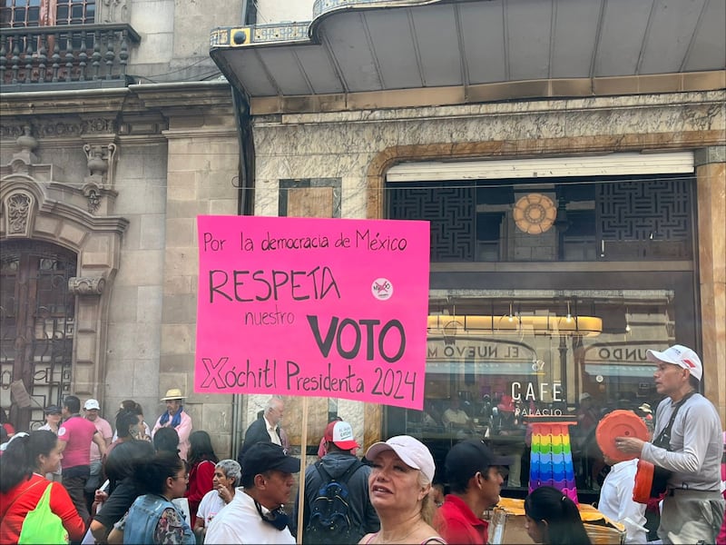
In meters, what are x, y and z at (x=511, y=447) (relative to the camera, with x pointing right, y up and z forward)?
(1.72, -2.02, 8.85)

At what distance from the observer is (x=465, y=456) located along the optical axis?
151 inches

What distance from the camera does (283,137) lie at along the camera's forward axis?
936 centimetres

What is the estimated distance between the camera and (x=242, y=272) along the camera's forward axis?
446 cm

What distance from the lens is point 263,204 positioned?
30.4 feet

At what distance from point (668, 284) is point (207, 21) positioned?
6.56 meters

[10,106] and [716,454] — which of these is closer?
[716,454]

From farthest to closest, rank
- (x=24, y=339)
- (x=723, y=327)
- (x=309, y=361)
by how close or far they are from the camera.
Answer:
(x=24, y=339), (x=723, y=327), (x=309, y=361)

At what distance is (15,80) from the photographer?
1014cm

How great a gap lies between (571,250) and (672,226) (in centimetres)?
115

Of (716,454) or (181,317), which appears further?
(181,317)

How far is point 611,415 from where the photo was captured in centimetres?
515

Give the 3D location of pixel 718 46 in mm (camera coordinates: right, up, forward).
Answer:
(3707, 2353, 7969)

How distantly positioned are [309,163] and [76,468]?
14.3 ft

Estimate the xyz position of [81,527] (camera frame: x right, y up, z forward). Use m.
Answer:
(-1.75, -1.58, 4.74)

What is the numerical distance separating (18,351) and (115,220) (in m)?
2.15

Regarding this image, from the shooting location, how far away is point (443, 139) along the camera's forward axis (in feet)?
29.7

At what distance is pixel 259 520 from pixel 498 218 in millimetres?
6154

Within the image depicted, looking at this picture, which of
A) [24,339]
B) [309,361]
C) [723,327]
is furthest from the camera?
[24,339]

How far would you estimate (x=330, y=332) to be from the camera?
439 cm

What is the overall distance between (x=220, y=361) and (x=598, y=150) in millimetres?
5857

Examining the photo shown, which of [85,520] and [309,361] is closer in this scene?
[309,361]

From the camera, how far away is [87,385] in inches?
373
